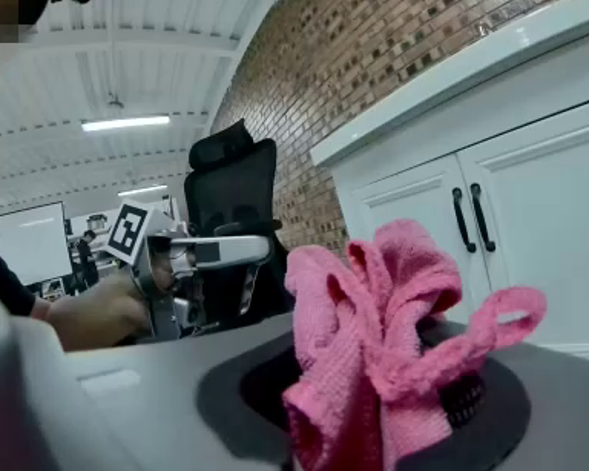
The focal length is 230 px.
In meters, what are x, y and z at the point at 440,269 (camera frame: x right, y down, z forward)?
(0.056, 0.015, 0.079)

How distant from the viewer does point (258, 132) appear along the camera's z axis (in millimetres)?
2052

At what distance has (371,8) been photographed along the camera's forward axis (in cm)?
75.0

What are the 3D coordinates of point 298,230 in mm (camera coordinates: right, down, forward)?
(27, -35, 1834)

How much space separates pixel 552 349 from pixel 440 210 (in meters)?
0.355

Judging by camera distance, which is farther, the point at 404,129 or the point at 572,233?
the point at 404,129

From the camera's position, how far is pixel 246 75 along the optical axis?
6.830ft

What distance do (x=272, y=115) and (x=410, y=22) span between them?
131.1 centimetres

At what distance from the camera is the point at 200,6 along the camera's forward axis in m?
1.639

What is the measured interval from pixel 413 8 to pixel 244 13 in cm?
203.2

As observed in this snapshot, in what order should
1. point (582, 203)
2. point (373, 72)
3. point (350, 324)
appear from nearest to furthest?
point (350, 324) < point (582, 203) < point (373, 72)

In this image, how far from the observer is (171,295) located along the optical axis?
10.17 inches

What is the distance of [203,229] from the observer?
3.586ft

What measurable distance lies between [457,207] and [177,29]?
3.026m

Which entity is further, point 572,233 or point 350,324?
point 572,233

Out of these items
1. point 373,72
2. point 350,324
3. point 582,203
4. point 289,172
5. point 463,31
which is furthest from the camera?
point 289,172

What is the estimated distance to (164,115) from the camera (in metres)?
2.981

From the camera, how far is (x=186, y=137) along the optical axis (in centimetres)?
409.4

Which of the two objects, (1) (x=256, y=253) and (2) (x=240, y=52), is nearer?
(1) (x=256, y=253)

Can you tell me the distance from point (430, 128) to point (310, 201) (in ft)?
4.073

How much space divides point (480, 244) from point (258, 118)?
6.887 feet

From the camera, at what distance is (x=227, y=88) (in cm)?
260.5

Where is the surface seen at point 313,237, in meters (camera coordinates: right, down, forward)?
(0.133, 0.012, 1.670)
